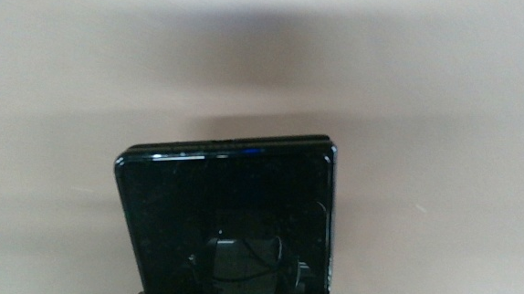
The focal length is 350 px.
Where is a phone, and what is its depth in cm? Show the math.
Location: (229, 216)
Edge pixels: (139, 273), (330, 263)
Size in pixels = sqrt((330 - 139)^2 + (273 - 263)^2) = 191 px
Real size ≈ 7.0 cm
Distance = focal length * real size / size in pixels = 350 * 7.0 / 191 = 12.8 cm
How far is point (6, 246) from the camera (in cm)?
21.3
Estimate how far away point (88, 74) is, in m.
0.17
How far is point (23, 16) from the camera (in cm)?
15.8
